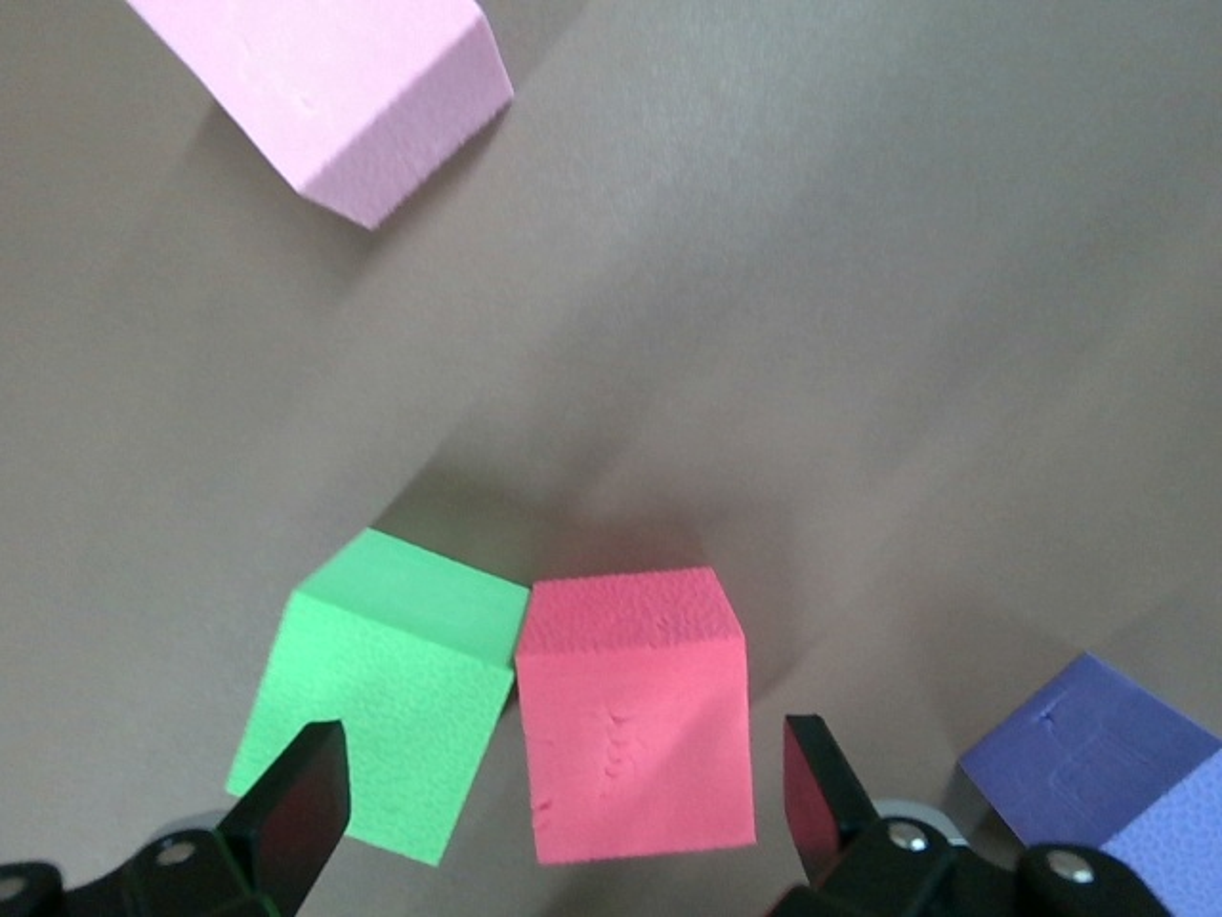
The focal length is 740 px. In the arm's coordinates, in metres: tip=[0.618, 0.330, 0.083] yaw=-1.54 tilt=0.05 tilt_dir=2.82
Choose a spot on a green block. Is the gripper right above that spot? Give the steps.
Green block: at (396, 640)
Where the gripper would land: (574, 673)
Gap right in the image ≈ -0.046 m
Gap up in the image ≈ 0.010 m
Image right, in the arm's axes = (cos(yaw), sin(yaw)) = (cos(-1.54), sin(-1.54)) = (0.031, -1.000)
Image up, in the arm's axes = (-sin(yaw), cos(yaw)) = (1.000, 0.031)
Move = gap right * image right + gap up * image up = -0.046 * (0.031, -1.000) + 0.010 * (1.000, 0.031) = (0.009, 0.046) m
Target = tip + move = (0.618, 0.330) + (0.009, 0.046) = (0.627, 0.376) m
Length of the move = sqrt(0.009^2 + 0.046^2) = 0.047 m
Lined up (within 0.02 m)? 0.047 >= 0.02, so no
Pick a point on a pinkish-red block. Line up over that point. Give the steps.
Pinkish-red block: at (631, 660)
Where the gripper would land: (574, 673)
Gap right in the image ≈ 0.014 m
Gap up in the image ≈ 0.004 m
Image right, in the arm's axes = (cos(yaw), sin(yaw)) = (cos(-1.54), sin(-1.54)) = (0.031, -1.000)
Image up, in the arm's axes = (-sin(yaw), cos(yaw)) = (1.000, 0.031)
Move = gap right * image right + gap up * image up = 0.014 * (0.031, -1.000) + 0.004 * (1.000, 0.031) = (0.004, -0.014) m
Target = tip + move = (0.618, 0.330) + (0.004, -0.014) = (0.622, 0.316) m
Length of the move = sqrt(0.004^2 + (-0.014)^2) = 0.015 m
Already lined up (within 0.02 m)? 0.015 < 0.02, so yes
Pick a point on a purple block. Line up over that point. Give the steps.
Purple block: at (1093, 749)
Where the gripper would land: (574, 673)
Gap right in the image ≈ 0.157 m
Gap up in the image ≈ -0.040 m
Image right, in the arm's axes = (cos(yaw), sin(yaw)) = (cos(-1.54), sin(-1.54)) = (0.031, -1.000)
Image up, in the arm's axes = (-sin(yaw), cos(yaw)) = (1.000, 0.031)
Move = gap right * image right + gap up * image up = 0.157 * (0.031, -1.000) + (-0.040) * (1.000, 0.031) = (-0.035, -0.158) m
Target = tip + move = (0.618, 0.330) + (-0.035, -0.158) = (0.583, 0.172) m
Length of the move = sqrt((-0.035)^2 + (-0.158)^2) = 0.162 m
Already lined up (within 0.02 m)? 0.162 >= 0.02, so no
